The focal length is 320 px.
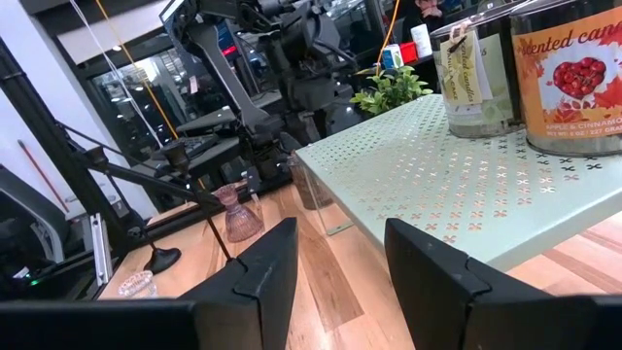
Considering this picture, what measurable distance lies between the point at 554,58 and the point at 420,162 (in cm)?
11.3

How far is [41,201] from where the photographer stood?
1.86 metres

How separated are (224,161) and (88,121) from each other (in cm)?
255.8

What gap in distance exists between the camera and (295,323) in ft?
1.10

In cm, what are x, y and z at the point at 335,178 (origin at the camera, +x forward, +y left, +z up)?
(29.0, -1.6, -0.1)

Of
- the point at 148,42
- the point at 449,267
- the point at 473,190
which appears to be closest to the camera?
the point at 449,267

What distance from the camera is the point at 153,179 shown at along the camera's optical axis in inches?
26.65

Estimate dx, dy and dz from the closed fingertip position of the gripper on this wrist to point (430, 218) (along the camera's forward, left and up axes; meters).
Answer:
(0.077, -0.056, -0.006)

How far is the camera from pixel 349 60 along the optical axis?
19.45 inches

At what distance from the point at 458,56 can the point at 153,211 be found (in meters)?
2.87

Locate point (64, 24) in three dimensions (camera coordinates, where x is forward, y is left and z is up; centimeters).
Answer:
(296.4, 242.1, 144.9)

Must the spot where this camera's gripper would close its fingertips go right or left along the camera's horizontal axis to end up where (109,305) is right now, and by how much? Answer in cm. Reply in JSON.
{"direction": "left", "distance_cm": 3.4}

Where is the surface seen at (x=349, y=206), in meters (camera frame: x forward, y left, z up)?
(0.233, -0.023, -0.022)

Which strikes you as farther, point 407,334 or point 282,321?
point 407,334

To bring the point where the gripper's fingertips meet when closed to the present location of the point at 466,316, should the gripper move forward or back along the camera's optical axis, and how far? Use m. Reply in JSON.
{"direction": "back", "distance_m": 0.049}

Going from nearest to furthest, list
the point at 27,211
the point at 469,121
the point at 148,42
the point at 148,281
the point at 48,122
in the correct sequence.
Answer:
the point at 469,121 < the point at 148,281 < the point at 48,122 < the point at 27,211 < the point at 148,42

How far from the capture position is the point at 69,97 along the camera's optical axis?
277.0 cm

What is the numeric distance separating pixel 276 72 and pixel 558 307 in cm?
51.0

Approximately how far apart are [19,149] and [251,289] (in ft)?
11.34

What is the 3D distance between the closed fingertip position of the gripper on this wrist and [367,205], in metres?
0.12

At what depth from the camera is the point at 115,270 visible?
2.074ft

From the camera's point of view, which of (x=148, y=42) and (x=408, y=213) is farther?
(x=148, y=42)

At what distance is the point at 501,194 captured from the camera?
0.18 metres

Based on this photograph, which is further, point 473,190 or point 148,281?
point 148,281

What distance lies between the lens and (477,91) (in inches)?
9.25

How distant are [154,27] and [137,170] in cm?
325.0

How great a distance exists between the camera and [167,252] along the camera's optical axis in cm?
58.5
